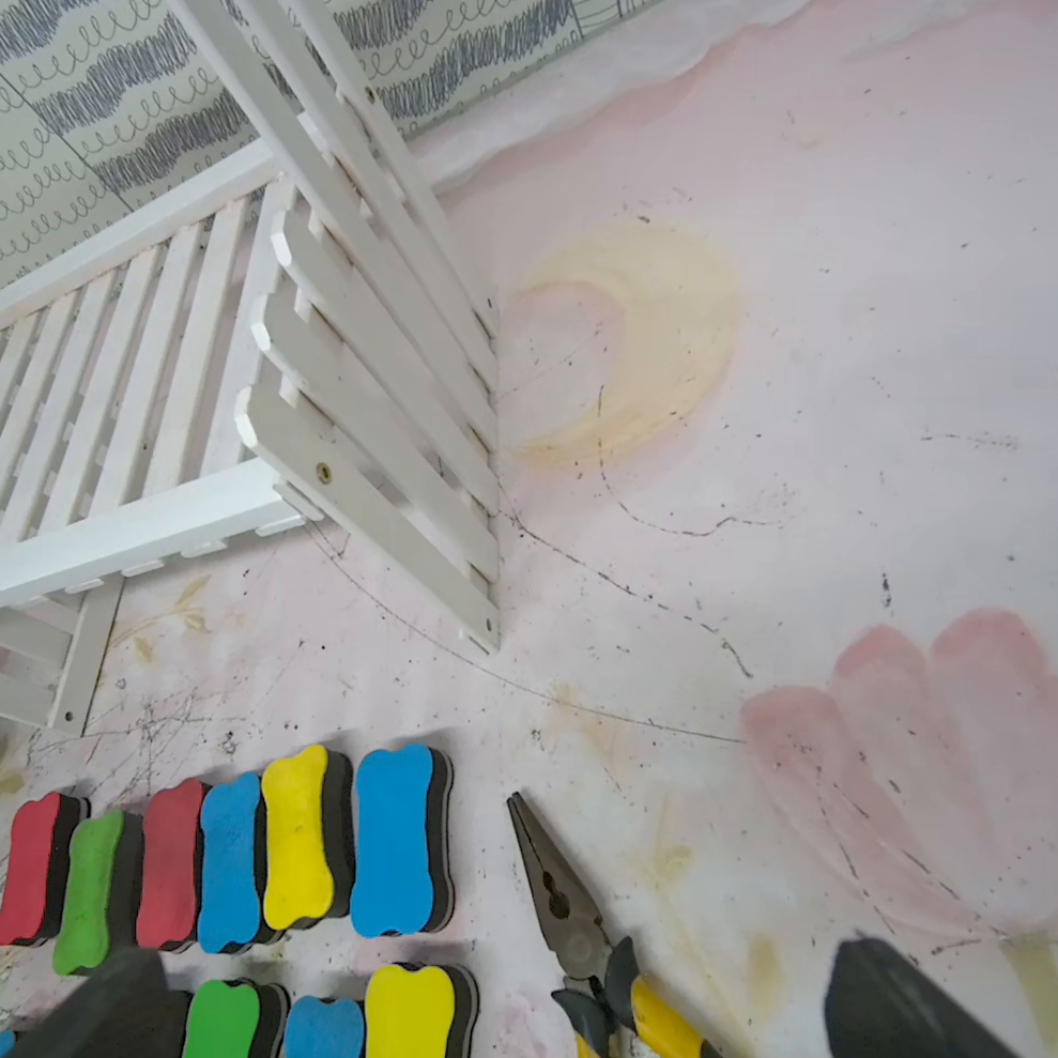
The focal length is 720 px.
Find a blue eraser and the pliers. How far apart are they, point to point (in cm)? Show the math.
Blue eraser: pixel (403, 900), depth ≈ 28.7 cm
Pliers: pixel (610, 998), depth ≈ 24.5 cm
Difference in the image plane ≈ 7.7 cm
Depth difference = 28.7 − 24.5 = 4.2 cm
Total distance = √(difference in the image plane² + depth difference²) = √(7.7² + 4.2²) = 8.8 cm
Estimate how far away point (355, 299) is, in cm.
27.7
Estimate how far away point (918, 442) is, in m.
0.29
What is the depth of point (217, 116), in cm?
58.5
